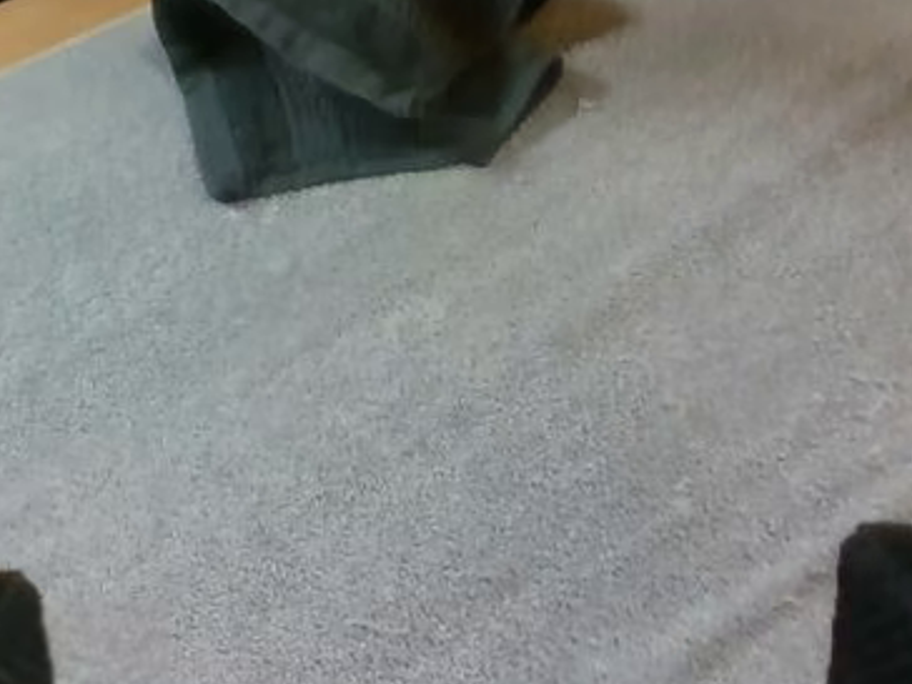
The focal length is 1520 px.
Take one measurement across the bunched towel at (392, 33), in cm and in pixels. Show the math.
True size: about 16.8 cm
Endpoints: (172, 68), (539, 11)
Size in pixels = sqrt((539 - 172)^2 + (68 - 11)^2) = 371 px
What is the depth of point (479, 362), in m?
0.53
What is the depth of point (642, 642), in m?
0.44
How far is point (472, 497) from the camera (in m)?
0.49
